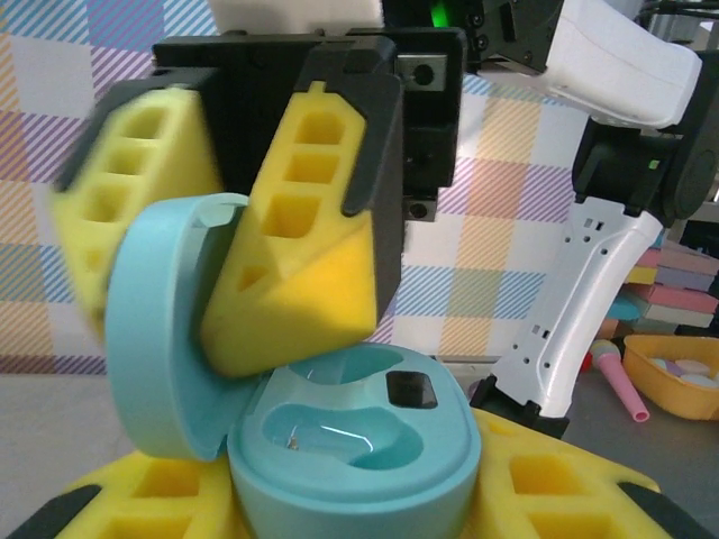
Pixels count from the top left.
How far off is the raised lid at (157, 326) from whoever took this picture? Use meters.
The depth is 0.060 meters.

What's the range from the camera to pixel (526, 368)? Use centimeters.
39.4 centimeters from the camera.

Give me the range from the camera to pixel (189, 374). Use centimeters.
About 6.6 centimeters from the camera.

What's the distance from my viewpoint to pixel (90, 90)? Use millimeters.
It's 557 millimeters away.

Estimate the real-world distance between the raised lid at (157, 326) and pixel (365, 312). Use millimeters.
Approximately 42 millimeters.

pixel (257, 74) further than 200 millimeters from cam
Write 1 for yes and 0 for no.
0

